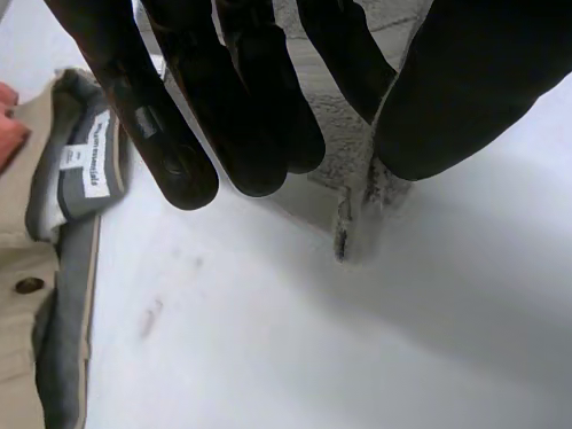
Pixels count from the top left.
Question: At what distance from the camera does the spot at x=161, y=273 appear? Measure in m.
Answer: Approximately 0.300 meters.

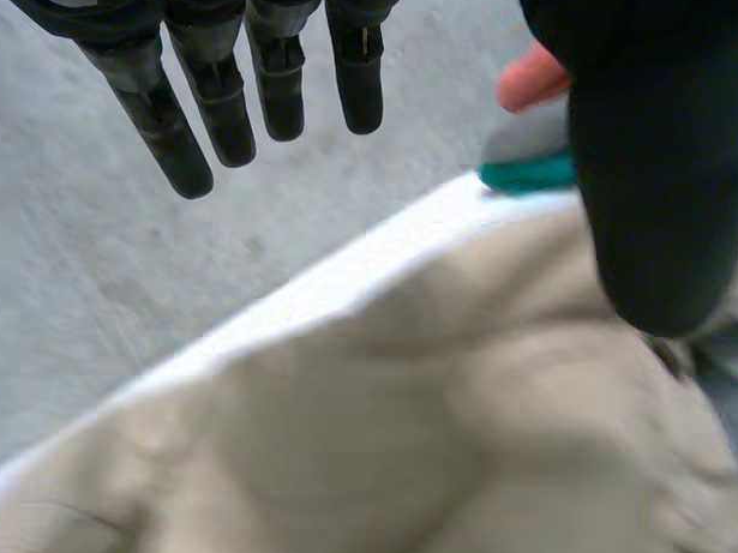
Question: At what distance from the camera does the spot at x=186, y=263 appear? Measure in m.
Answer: Approximately 0.629 meters.

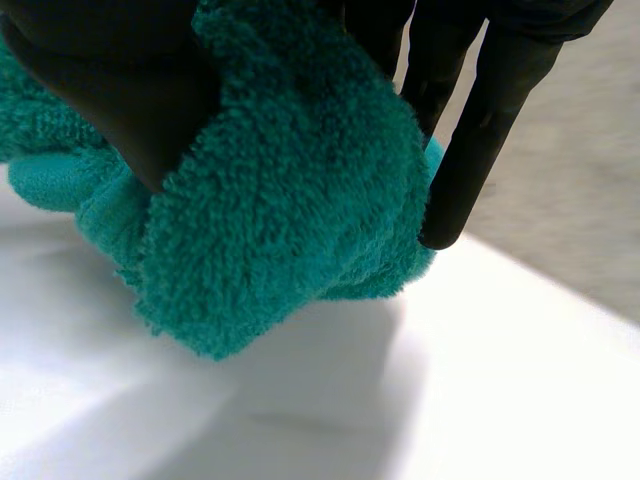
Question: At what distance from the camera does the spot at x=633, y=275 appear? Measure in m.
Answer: Approximately 0.505 meters.

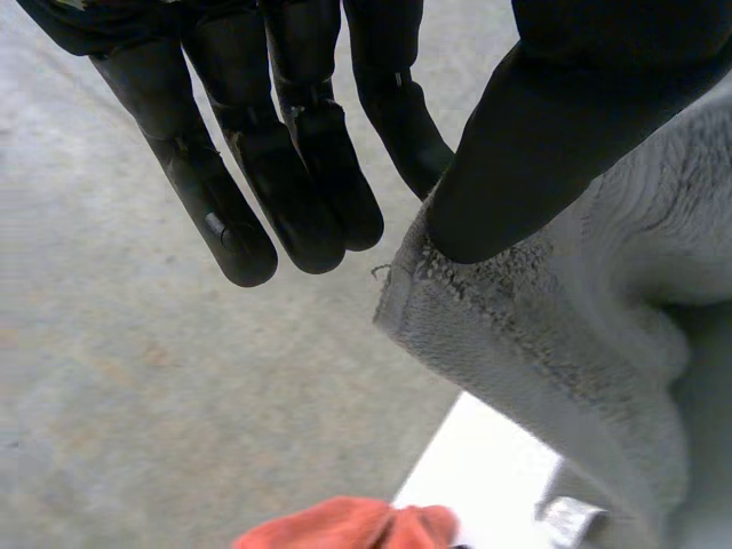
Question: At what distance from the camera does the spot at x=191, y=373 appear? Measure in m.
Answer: Approximately 0.647 meters.

